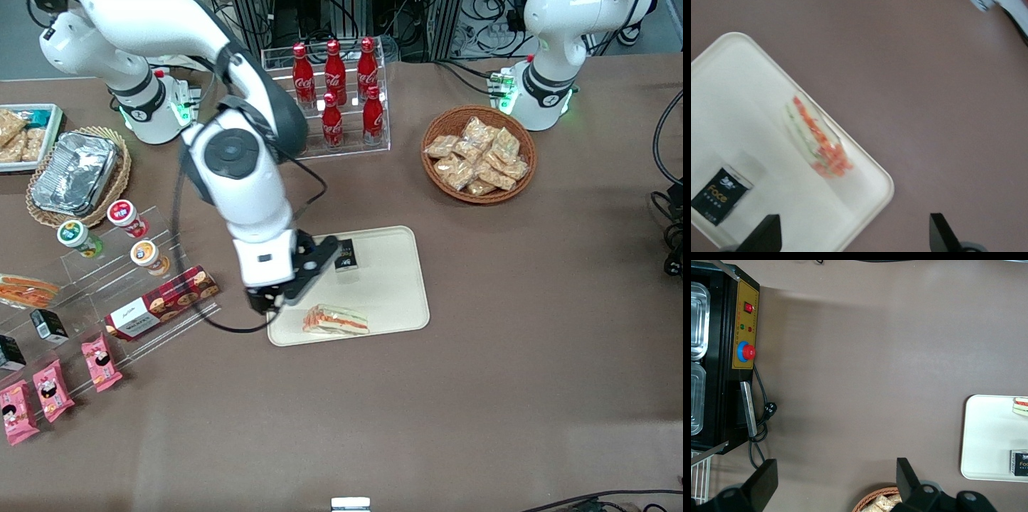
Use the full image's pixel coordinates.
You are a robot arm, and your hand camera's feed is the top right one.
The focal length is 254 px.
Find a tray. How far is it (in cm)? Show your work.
Position in the image: (700, 109)
Edges: (696, 227), (817, 104)
Span in the image = sqrt((817 - 696)**2 + (227 - 104)**2) = 173 px
Real span ~ 27.3 cm
Distance = focal length * real span / span in the image = 254 * 27.3 / 173 = 40.1 cm
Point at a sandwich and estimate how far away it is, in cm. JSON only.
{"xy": [817, 139], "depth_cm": 37.0}
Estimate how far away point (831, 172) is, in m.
0.416
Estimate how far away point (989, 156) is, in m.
0.456
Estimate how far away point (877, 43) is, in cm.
44.0
